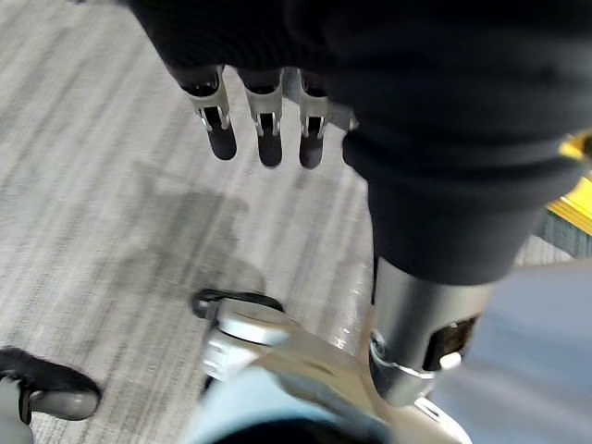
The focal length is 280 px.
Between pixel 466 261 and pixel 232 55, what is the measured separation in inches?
3.03

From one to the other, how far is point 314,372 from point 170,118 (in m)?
0.57

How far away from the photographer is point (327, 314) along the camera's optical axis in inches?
23.21

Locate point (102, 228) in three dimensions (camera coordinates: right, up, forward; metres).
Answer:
(-0.362, 0.003, 0.501)

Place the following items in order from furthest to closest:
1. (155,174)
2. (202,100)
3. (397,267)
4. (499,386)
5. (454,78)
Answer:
(155,174) → (499,386) → (202,100) → (397,267) → (454,78)

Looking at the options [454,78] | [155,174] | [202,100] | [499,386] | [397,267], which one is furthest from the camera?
[155,174]

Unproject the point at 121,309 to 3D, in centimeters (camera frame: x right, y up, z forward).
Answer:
(-32.2, -14.1, 49.3)

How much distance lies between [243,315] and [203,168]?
0.38m

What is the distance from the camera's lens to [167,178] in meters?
0.54

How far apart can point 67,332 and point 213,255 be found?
26.5cm

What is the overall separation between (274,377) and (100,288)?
488 millimetres

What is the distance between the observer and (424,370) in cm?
9.0

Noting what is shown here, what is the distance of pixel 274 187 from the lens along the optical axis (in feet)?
1.95

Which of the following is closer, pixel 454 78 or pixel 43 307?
pixel 454 78

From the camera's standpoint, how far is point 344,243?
62.8 cm

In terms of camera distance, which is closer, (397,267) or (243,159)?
(397,267)

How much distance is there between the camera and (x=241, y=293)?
54.5cm

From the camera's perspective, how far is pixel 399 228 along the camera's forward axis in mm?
67

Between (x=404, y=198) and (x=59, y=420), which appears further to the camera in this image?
(x=59, y=420)

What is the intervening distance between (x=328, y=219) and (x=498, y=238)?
0.56 metres

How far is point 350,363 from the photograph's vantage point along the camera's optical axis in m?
0.16

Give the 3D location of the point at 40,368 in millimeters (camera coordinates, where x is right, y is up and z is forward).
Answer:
(-426, -225, 445)

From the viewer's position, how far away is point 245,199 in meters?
0.57
